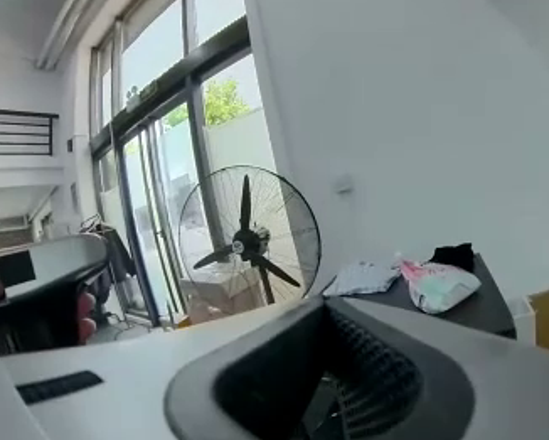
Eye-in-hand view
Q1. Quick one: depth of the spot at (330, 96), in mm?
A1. 1274 mm

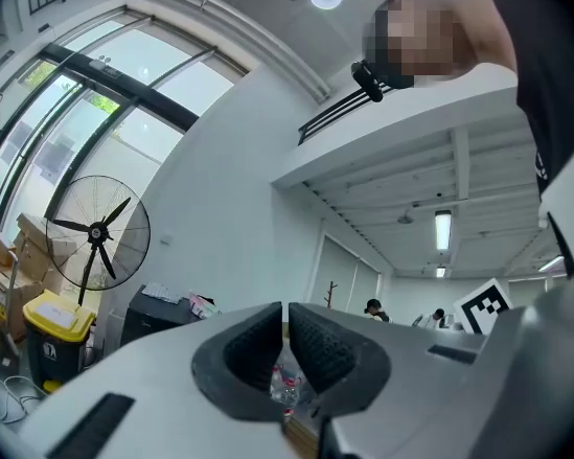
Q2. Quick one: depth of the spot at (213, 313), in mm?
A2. 861 mm

